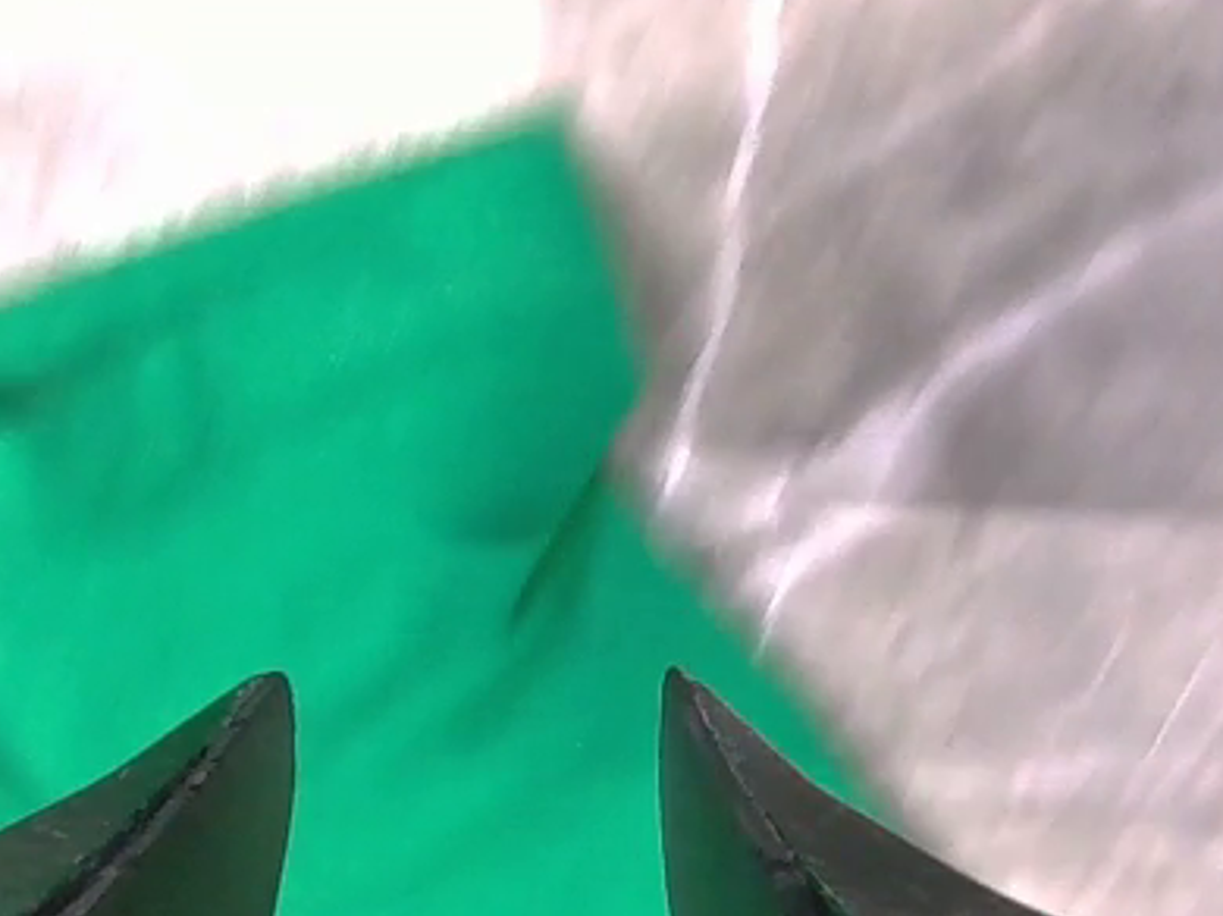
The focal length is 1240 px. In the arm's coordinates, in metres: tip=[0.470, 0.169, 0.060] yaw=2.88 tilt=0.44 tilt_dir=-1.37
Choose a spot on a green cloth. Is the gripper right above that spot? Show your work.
Green cloth: pixel (296, 440)
Going straight down, the gripper lands at: (538, 548)
Gap right in the picture ≈ -0.037 m
Gap up in the picture ≈ 0.015 m
Picture right, in the arm's axes = (cos(yaw), sin(yaw)) = (cos(2.88), sin(2.88)) = (-0.966, 0.259)
Picture up, in the arm's axes = (-sin(yaw), cos(yaw)) = (-0.259, -0.966)
Move = gap right · picture right + gap up · picture up = -0.037 · (-0.966, 0.259) + 0.015 · (-0.259, -0.966) = (0.032, -0.024) m
Goal = tip + move = (0.470, 0.169) + (0.032, -0.024) = (0.502, 0.145) m
Distance to move = √(0.032² + (-0.024)²) = 0.040 m
Lined up (within 0.02 m)? 0.040 ≥ 0.02, so no
